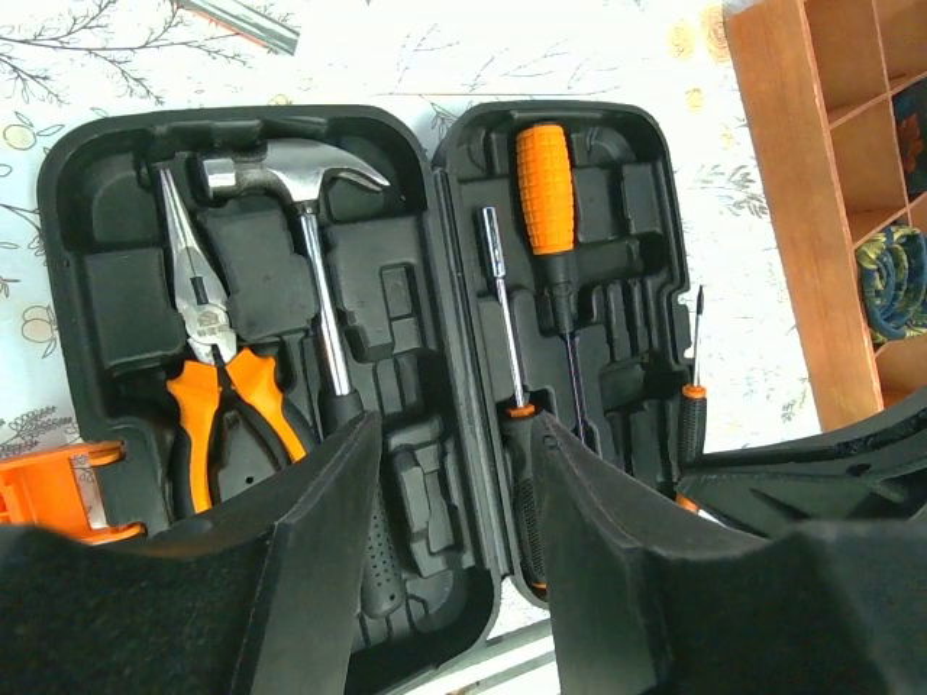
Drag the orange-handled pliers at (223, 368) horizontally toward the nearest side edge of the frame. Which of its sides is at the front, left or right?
Left
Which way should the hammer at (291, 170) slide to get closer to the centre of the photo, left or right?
Right
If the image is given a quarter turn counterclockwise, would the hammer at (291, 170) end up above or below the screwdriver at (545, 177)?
Below
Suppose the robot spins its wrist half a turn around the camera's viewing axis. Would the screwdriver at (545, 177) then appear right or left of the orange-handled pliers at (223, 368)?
Left
